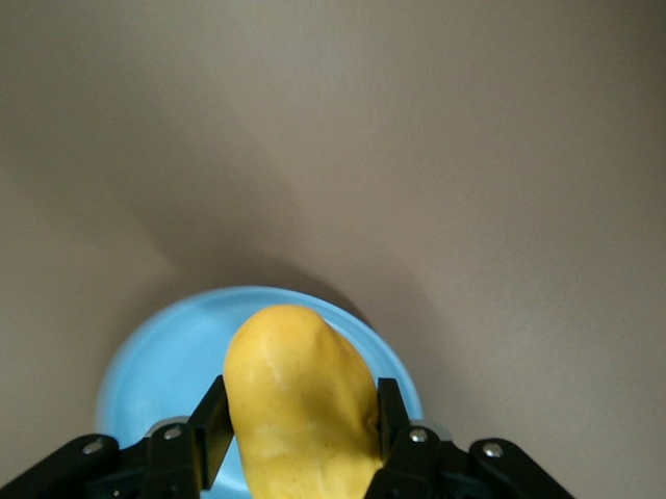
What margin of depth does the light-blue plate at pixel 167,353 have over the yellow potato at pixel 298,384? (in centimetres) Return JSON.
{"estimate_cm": 12.0}
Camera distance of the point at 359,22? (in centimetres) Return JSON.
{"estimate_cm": 22.4}
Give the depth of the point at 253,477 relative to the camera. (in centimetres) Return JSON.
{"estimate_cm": 13.6}
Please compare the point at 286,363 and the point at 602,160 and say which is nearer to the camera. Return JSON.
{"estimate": "point at 286,363"}
